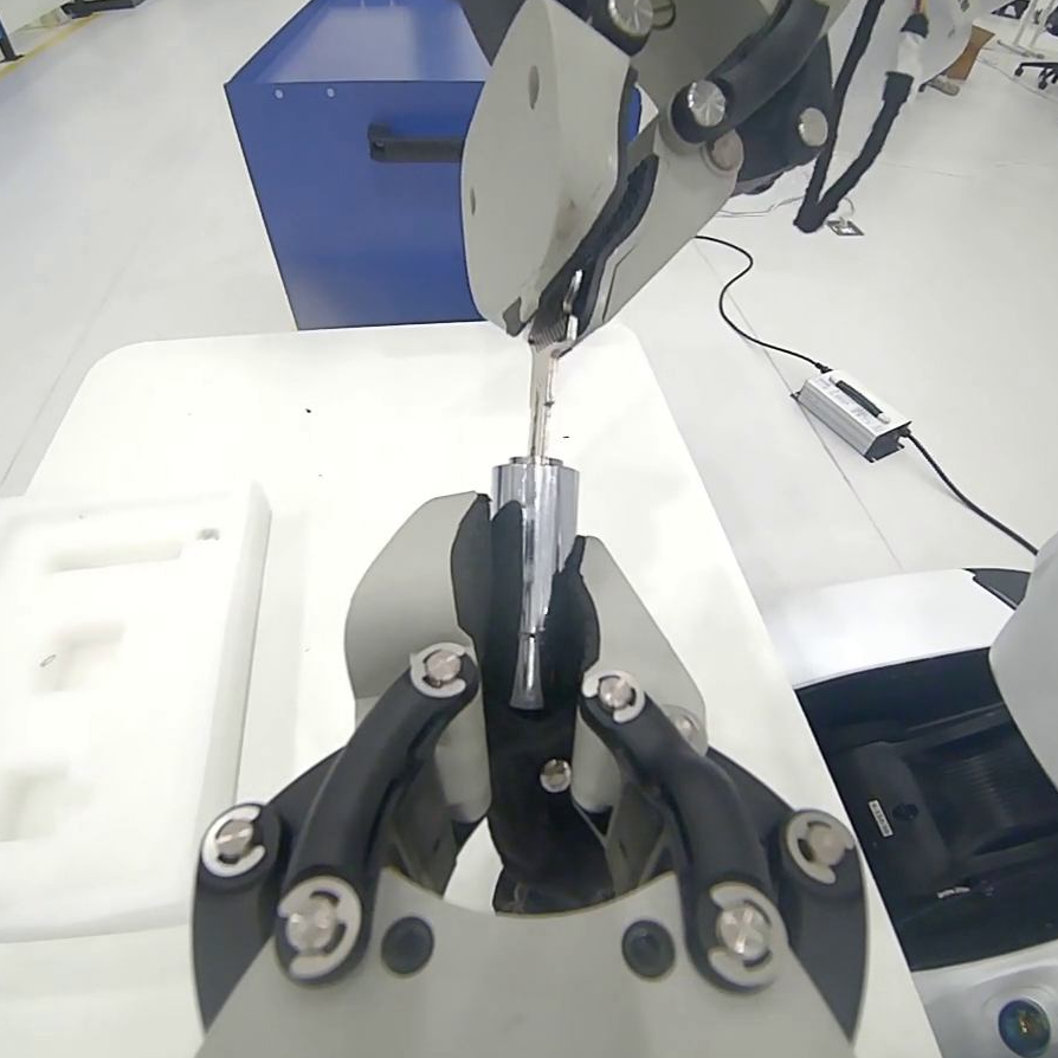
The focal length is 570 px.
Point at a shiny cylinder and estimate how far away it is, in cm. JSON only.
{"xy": [535, 484], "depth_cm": 12.0}
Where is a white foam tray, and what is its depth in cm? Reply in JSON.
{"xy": [57, 761], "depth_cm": 31.1}
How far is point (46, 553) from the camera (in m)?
0.397
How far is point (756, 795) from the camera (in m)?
0.077
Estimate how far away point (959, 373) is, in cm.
166.8
